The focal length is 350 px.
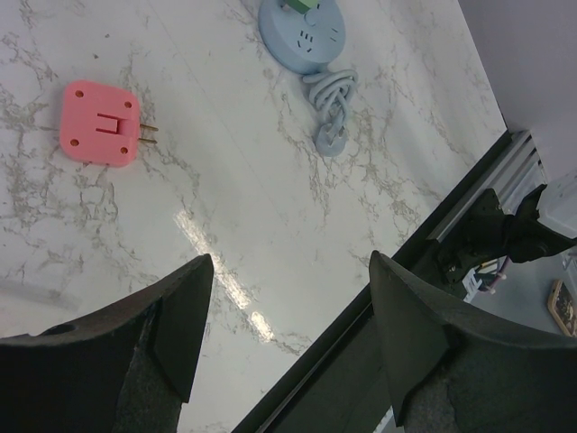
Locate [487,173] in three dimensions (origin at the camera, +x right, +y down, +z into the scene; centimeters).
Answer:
(34.6, -7.9, 62.9)

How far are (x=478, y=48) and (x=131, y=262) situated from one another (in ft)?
2.362

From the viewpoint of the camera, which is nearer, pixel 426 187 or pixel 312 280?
pixel 312 280

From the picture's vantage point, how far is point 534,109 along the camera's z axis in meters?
0.688

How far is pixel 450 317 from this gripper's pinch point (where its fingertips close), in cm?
7.8

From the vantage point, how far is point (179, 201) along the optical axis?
0.333 meters

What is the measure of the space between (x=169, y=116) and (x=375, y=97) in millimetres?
283

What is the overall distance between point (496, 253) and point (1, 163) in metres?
0.594

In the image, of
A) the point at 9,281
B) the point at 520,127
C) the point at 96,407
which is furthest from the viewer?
the point at 520,127

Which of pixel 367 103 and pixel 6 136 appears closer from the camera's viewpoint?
pixel 6 136

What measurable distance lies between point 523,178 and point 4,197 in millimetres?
793

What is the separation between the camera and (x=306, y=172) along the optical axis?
41.3cm

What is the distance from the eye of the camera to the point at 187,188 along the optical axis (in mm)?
338

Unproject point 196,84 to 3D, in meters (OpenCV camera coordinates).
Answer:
(-0.096, -0.132, 0.349)

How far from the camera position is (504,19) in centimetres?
63.5

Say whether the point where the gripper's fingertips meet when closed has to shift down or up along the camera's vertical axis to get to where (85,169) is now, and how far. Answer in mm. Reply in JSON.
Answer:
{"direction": "up", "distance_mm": 59}

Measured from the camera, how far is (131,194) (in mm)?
310

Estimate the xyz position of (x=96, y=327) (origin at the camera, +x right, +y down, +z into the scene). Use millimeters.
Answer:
(-42, 24, 75)

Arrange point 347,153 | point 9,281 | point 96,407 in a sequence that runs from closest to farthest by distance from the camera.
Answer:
1. point 96,407
2. point 9,281
3. point 347,153

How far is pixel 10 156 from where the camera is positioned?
0.267 metres

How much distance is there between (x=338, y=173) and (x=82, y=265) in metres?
0.290

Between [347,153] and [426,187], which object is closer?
[347,153]

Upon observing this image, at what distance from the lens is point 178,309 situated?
104 mm

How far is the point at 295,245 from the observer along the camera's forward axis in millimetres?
399

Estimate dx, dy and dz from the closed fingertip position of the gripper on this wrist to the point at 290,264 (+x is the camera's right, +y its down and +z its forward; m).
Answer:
(-0.002, 0.034, 0.245)

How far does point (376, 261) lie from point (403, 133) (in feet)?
1.357

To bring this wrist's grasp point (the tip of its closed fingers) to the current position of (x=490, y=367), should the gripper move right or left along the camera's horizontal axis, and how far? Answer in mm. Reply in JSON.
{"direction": "right", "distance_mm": 34}
